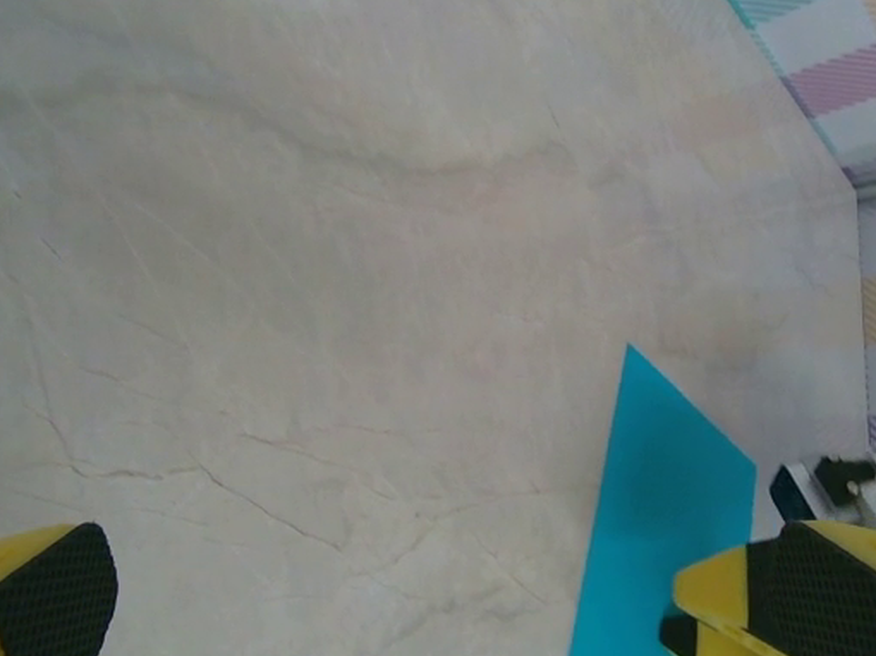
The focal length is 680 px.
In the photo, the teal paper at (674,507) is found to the right of the gripper.
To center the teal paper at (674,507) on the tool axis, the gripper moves 14.4 centimetres right and 21.5 centimetres down.
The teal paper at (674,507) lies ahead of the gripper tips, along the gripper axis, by 24.0 centimetres.
